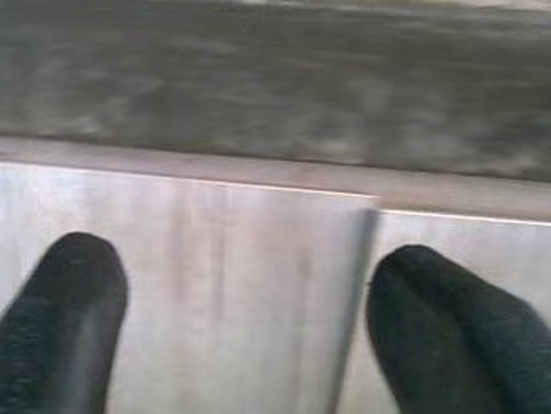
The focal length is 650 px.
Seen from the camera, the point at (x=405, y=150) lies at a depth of 299mm.
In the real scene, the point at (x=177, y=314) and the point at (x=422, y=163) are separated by 155mm, point to point.
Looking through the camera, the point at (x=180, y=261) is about 340mm away.
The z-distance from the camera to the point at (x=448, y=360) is 80mm.
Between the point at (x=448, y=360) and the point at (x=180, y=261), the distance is 269mm.
